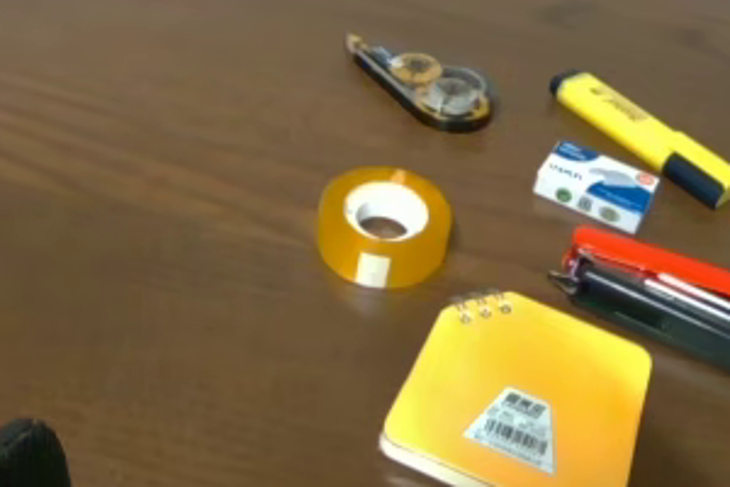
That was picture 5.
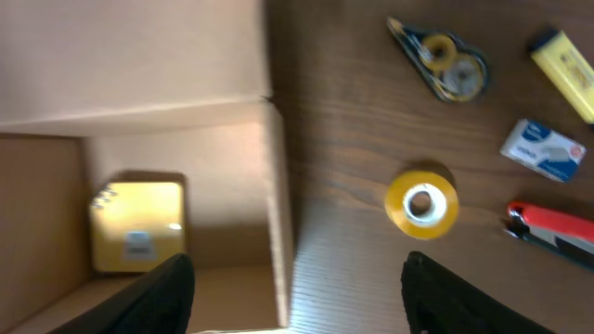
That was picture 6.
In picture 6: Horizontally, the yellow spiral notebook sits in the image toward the left.
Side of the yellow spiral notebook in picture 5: right.
